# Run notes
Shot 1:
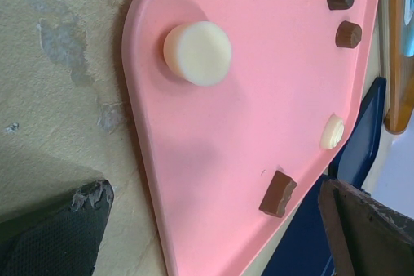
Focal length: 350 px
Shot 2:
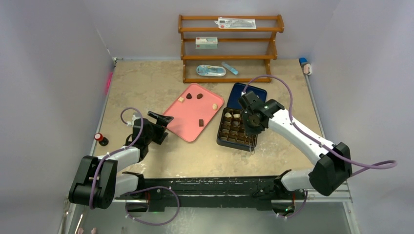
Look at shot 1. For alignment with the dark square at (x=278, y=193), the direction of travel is right.
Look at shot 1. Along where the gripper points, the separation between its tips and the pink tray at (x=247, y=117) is 7.8 centimetres.
